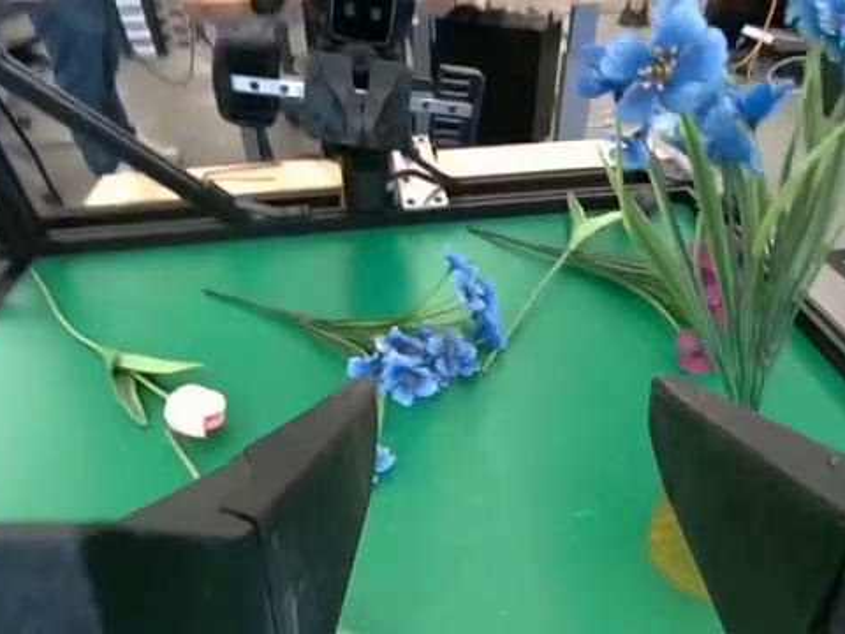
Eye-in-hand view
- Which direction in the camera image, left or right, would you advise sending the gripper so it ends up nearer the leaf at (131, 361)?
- left
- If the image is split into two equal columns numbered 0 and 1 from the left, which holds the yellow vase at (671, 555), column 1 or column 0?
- column 1
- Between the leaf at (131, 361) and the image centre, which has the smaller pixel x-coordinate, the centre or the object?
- the object
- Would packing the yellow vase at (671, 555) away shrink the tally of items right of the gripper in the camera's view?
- yes
